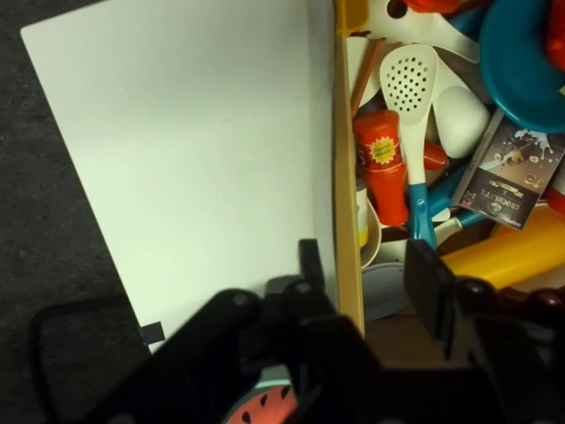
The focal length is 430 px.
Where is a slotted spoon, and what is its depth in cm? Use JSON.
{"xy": [411, 62], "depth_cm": 28.3}
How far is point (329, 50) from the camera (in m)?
0.30
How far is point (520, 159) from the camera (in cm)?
28.4
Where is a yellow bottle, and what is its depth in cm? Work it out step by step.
Pixel: (512, 257)
Opposite edges: (513, 229), (537, 274)
Size in pixels = √((537 − 513)² + (274 − 229)²) = 51 px
True size ≈ 3.5 cm
Depth = focal length × true size / size in pixels = 430 × 3.5 / 51 = 29.5 cm
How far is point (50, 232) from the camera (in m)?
1.14
